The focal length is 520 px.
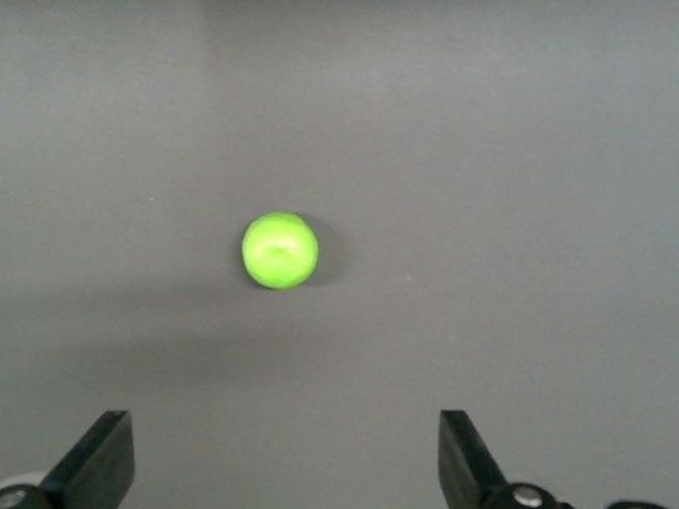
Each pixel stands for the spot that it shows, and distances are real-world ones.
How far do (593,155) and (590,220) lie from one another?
70 millimetres

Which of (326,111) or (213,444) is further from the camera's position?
(213,444)

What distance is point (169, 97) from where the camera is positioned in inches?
20.85

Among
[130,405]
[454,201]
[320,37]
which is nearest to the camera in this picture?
[320,37]

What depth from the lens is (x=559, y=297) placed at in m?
0.60

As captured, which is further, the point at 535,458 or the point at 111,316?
the point at 535,458

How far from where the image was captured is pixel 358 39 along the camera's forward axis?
1.724 ft

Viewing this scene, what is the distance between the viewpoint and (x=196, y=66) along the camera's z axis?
52.4 cm

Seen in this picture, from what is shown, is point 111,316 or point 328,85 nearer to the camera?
point 328,85

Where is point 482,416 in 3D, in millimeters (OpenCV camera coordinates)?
(169, 191, 630)

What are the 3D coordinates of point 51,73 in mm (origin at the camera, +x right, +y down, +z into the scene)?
(-298, -188, 518)

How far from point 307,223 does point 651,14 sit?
40.6 cm

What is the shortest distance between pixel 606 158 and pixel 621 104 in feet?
0.18

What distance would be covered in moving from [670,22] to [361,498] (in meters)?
0.63

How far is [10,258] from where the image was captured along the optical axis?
0.56 meters

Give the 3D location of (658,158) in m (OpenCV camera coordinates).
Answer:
(0.337, -0.102, 0.567)

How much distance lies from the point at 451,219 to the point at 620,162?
187 mm

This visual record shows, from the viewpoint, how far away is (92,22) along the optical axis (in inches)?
20.04

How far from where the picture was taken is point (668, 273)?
1.962ft

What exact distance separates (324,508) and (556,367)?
328 millimetres

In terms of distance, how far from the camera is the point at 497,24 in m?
0.53

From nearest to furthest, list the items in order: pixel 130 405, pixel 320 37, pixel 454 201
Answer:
1. pixel 320 37
2. pixel 454 201
3. pixel 130 405

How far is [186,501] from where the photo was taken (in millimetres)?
643
